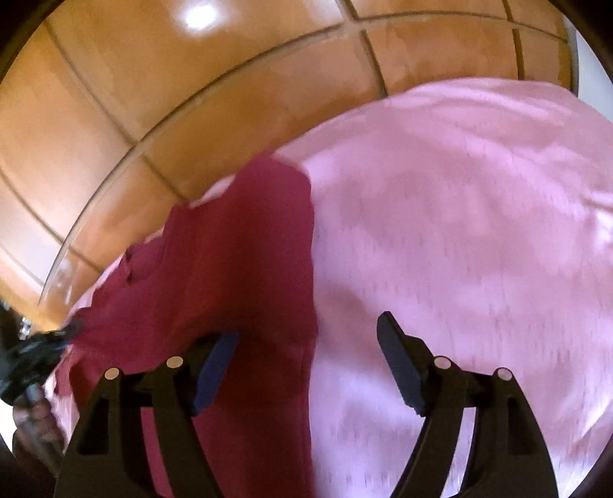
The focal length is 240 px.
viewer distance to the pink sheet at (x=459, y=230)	15.7 cm
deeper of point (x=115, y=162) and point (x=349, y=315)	point (x=115, y=162)
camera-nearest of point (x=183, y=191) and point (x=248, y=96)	point (x=248, y=96)
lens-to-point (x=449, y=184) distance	18.1 cm
